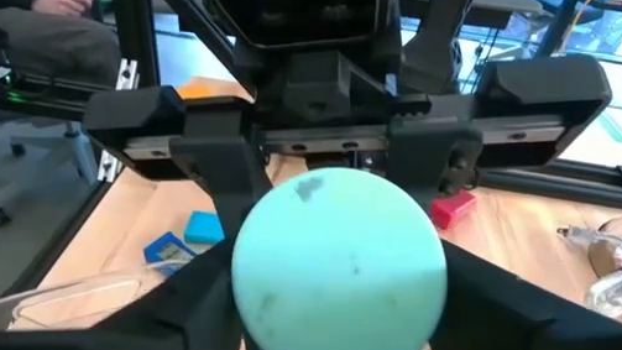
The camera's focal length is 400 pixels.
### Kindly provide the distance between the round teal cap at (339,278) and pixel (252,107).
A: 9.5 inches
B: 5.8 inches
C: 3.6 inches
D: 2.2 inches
C

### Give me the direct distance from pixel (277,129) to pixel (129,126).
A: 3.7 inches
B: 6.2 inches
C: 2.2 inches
C

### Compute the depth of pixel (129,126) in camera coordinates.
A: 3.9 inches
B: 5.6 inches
B

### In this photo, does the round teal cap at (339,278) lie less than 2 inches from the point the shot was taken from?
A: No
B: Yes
A

